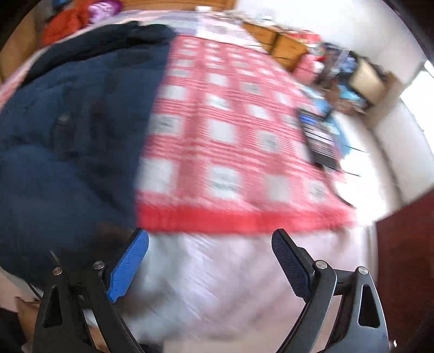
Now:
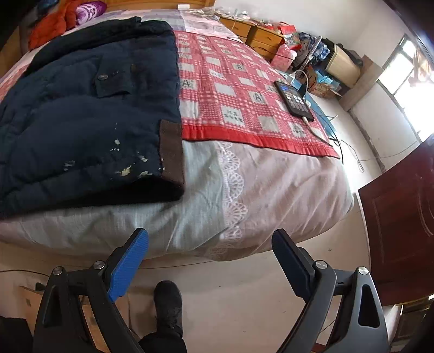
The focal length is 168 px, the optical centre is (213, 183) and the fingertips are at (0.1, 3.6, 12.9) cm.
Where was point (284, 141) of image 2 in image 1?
[294, 215]
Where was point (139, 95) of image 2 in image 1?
[91, 161]
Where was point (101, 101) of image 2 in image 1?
[52, 168]
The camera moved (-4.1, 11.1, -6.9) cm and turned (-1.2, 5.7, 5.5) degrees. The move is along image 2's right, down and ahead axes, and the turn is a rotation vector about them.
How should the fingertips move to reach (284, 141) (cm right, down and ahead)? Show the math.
In image 1: (294, 215)
Lens distortion: too large to triangulate
Estimated depth ≈ 28.8 cm
Right of the camera ≈ 13.4 cm
Down from the camera ≈ -7.9 cm
Offset = (right, down, depth) − fingertips = (13.4, -7.9, 28.8) − (0.1, 3.6, 12.9) = (13.3, -11.5, 15.9) cm
Between the fingers? no
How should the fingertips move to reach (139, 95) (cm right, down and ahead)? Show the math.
In image 1: (91, 161)
Lens distortion: too large to triangulate
Estimated depth ≈ 19.7 cm
Right of the camera ≈ -10.4 cm
Down from the camera ≈ -12.4 cm
Offset = (right, down, depth) − fingertips = (-10.4, -12.4, 19.7) − (0.1, 3.6, 12.9) = (-10.5, -16.0, 6.8) cm
Between the fingers? no
